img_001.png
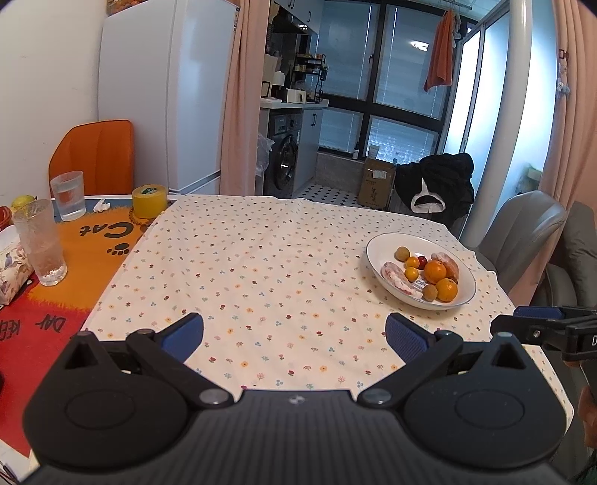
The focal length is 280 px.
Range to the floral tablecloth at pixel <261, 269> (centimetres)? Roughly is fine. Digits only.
44

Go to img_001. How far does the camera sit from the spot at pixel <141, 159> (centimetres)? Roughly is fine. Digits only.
100

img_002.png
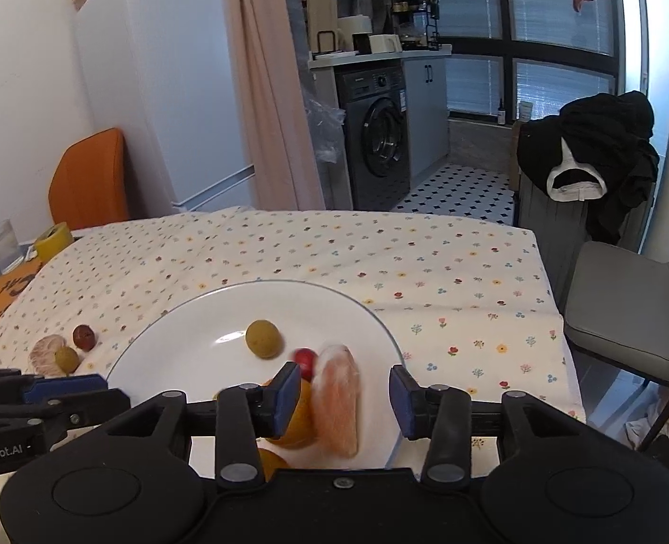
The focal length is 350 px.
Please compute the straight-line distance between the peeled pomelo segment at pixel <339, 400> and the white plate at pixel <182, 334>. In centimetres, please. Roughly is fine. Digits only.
17

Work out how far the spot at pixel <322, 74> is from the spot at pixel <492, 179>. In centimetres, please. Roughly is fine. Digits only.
149

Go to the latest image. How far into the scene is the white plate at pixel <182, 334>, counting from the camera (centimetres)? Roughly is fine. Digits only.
26

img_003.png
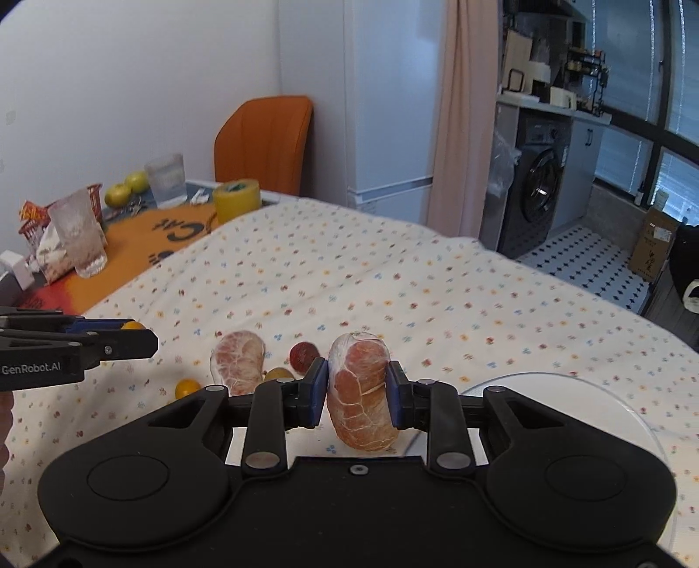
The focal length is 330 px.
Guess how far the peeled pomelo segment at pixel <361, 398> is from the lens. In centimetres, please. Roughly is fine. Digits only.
13

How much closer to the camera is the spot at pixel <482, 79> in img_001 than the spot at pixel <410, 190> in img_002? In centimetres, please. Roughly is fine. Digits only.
82

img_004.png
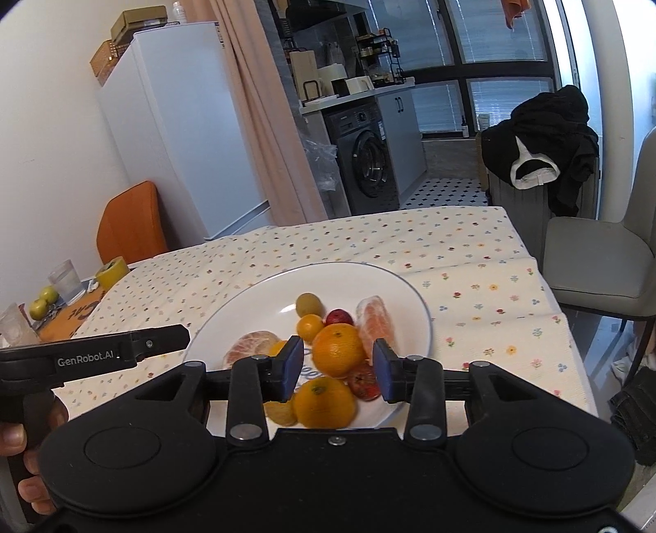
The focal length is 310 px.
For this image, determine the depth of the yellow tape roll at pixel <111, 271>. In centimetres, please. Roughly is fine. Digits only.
52

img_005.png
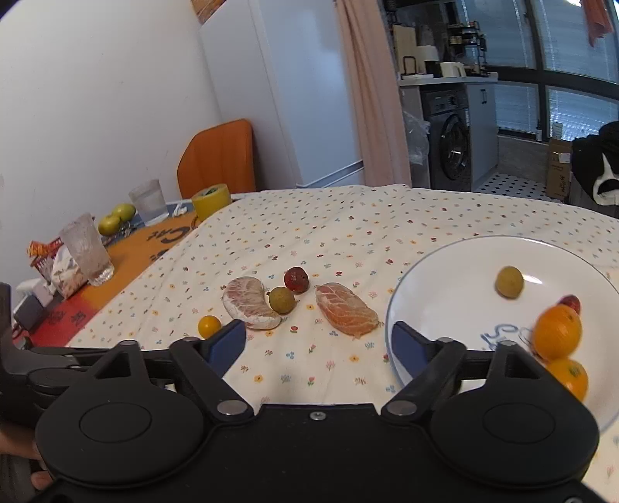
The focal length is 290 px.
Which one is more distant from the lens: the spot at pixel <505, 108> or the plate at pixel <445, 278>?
spot at pixel <505, 108>

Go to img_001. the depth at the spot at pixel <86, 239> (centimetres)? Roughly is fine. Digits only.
44

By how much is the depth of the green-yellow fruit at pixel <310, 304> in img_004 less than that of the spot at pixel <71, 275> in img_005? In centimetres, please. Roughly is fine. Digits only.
14

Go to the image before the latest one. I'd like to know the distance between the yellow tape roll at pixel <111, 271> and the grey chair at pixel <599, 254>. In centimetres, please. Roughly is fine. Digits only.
125

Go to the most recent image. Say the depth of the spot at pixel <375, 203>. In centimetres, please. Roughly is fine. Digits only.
44

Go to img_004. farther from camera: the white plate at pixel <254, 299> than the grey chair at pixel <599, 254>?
no

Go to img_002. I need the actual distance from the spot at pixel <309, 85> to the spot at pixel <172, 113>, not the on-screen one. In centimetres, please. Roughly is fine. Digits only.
66

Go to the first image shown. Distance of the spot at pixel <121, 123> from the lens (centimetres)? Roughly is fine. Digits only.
90

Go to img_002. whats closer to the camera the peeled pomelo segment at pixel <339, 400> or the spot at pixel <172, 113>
peeled pomelo segment at pixel <339, 400>

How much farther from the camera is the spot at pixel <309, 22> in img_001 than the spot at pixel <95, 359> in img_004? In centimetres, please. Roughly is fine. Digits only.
179

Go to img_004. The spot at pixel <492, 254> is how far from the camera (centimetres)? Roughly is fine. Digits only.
31

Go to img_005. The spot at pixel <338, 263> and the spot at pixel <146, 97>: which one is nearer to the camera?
spot at pixel <338, 263>

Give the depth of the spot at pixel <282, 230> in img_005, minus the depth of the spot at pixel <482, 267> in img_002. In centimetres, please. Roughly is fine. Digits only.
11

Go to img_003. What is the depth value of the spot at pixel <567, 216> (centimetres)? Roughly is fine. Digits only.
195

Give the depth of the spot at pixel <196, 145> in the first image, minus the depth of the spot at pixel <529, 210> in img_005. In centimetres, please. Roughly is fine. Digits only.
74

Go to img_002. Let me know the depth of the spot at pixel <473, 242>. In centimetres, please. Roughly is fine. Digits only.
35

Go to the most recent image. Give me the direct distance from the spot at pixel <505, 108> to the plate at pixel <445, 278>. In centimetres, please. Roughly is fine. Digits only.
272

